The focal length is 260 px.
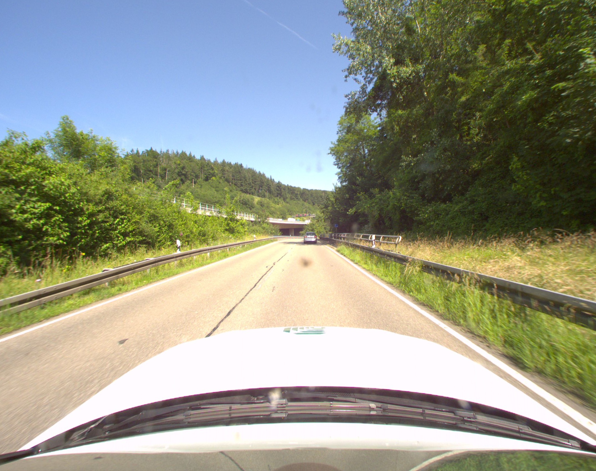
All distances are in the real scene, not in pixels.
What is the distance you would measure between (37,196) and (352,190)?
103 ft

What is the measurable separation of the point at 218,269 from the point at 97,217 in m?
4.86

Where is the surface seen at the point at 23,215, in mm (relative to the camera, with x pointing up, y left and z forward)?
(519, 7103, 6761)

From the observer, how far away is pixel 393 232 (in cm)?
2057

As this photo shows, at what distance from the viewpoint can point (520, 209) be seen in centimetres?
1160

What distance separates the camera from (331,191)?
77090 millimetres

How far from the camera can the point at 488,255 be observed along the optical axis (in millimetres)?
7281

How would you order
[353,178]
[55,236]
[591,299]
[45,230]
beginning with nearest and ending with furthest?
1. [591,299]
2. [45,230]
3. [55,236]
4. [353,178]

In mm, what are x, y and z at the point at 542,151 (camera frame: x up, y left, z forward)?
(2939, -8682, 9013)

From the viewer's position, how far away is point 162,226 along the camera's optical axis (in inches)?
581

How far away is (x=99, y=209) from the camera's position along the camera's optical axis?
9640 millimetres

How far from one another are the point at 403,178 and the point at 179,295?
20.1 m

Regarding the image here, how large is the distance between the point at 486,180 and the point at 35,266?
19061 millimetres

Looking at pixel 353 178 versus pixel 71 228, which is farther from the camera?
pixel 353 178

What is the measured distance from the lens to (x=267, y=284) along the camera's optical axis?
7695 mm

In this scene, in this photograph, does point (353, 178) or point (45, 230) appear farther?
point (353, 178)

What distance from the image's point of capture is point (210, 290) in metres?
6.99

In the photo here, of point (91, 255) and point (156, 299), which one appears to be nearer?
point (156, 299)

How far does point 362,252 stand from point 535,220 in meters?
7.19

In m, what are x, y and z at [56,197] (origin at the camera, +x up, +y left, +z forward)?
(1.15, 7.43, 8.04)

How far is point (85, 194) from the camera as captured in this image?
957 centimetres

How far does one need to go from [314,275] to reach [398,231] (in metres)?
13.1

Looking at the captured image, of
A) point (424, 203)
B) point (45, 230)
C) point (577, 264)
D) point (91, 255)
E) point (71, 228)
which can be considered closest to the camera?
point (577, 264)
